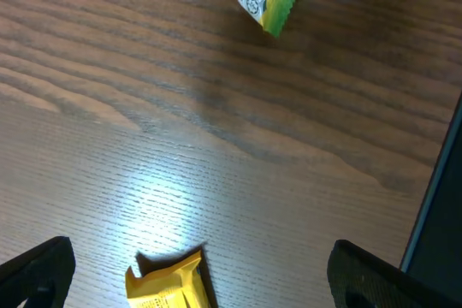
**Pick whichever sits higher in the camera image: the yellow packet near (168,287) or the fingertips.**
In the camera image, the fingertips appear higher than the yellow packet near (168,287).

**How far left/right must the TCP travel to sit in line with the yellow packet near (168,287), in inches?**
It comes to 0.8 inches to the left.

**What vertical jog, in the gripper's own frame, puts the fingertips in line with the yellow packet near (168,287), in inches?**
Move 3.5 inches down.

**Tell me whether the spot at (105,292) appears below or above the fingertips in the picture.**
In the picture, the spot at (105,292) is below the fingertips.

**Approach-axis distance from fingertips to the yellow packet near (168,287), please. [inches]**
2.2 inches in the pointing direction.

